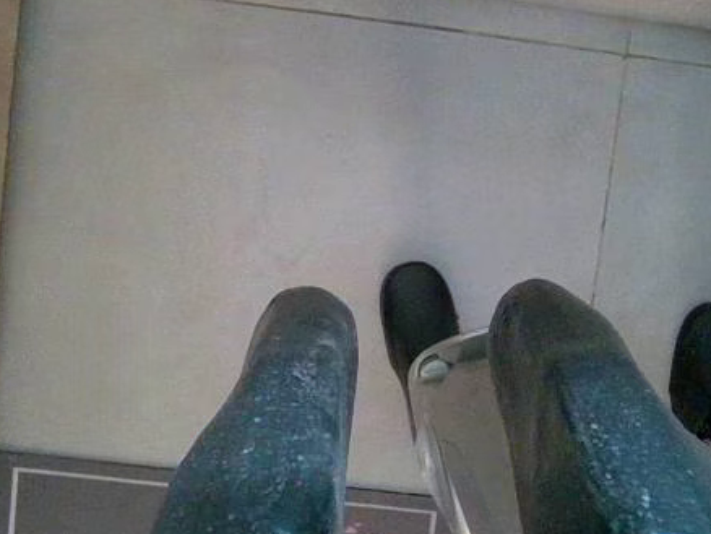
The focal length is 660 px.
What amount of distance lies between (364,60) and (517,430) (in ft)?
1.904

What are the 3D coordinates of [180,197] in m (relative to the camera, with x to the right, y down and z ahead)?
(-0.166, -0.066, 0.632)

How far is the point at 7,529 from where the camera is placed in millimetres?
640

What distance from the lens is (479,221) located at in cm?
62.8

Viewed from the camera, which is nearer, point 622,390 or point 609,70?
point 622,390

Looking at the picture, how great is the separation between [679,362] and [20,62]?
694mm

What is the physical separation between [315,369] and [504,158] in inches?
22.90

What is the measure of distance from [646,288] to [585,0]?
0.277m

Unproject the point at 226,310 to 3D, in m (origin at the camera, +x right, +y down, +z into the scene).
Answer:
(-0.124, 0.043, 0.638)

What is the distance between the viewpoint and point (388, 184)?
24.72 inches

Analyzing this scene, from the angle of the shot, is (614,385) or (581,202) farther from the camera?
(581,202)

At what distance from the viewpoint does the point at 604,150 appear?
623 mm

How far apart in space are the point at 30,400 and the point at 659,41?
70.1 cm

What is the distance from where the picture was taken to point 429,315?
0.586 m

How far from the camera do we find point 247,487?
0.189 feet

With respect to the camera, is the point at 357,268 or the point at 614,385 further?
the point at 357,268

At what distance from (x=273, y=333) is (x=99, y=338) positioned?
1.995 feet

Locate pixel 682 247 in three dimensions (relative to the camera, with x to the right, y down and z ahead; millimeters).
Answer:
(321, -19, 627)

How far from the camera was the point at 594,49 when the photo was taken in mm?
617

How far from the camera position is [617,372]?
0.070m

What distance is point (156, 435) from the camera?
0.645 metres
